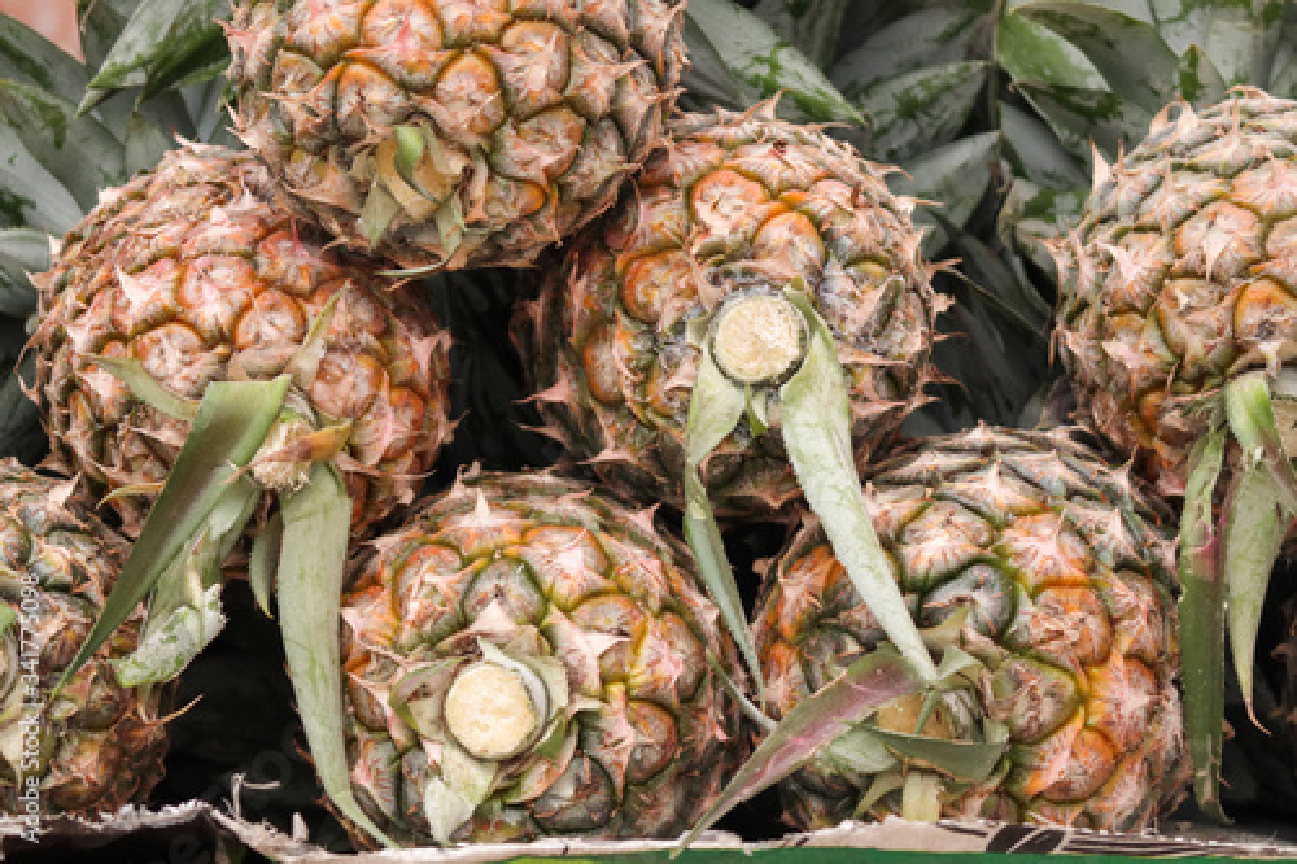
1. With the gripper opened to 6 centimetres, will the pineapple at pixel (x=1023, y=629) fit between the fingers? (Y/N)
N
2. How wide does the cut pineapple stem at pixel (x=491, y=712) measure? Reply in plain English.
Close to 3 centimetres.
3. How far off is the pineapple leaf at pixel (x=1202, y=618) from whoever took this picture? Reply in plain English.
I'd say 55 centimetres.
